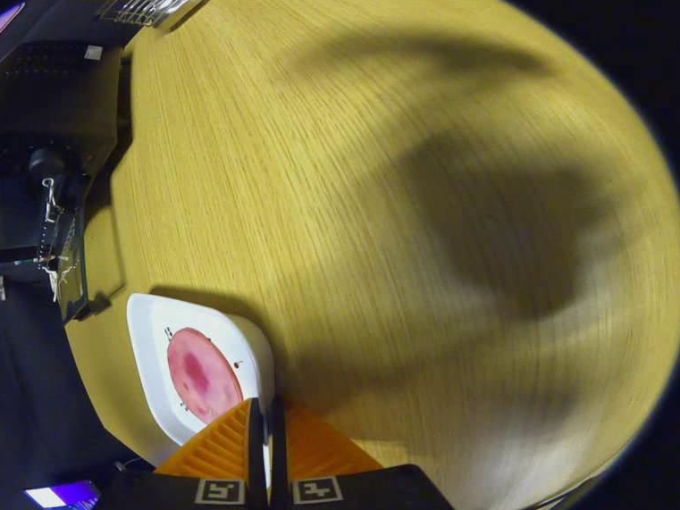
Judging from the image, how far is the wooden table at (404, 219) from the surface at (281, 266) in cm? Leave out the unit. 5.6
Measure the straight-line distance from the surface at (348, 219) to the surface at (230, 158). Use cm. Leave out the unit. 6.8
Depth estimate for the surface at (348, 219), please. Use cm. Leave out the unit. 10.5
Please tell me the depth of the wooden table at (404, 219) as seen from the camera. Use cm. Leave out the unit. 9.9
